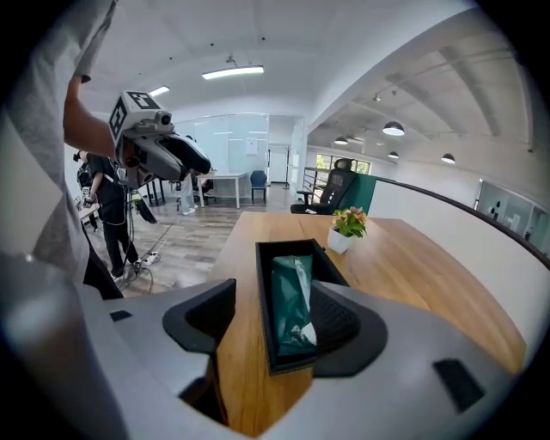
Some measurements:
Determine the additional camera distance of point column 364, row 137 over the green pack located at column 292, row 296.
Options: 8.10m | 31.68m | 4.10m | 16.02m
4.10m
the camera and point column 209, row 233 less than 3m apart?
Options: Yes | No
Yes
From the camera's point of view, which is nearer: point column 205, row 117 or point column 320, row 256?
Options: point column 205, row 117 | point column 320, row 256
point column 320, row 256
